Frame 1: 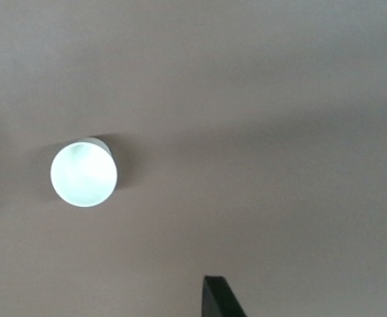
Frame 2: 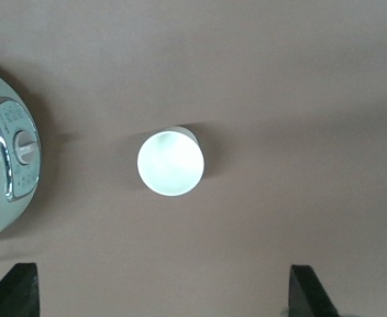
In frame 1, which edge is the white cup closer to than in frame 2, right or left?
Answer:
left
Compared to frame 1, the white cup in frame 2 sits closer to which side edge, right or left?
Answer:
right
